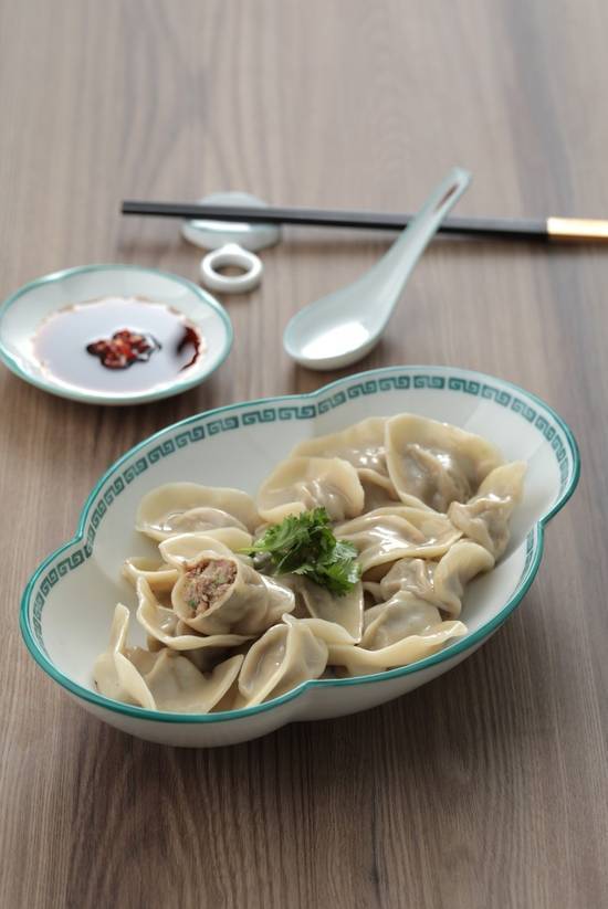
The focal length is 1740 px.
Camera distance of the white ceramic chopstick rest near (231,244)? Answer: It's roughly 93.6 cm from the lens.
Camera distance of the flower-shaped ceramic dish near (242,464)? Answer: It's roughly 75.7 cm from the lens.
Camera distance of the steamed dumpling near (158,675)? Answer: It's roughly 64.2 cm from the lens.
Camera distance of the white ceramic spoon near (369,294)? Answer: It's roughly 89.5 cm from the lens.
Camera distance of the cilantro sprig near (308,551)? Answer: It's roughly 67.0 cm from the lens.
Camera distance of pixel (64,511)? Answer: It's roughly 77.2 cm from the lens.
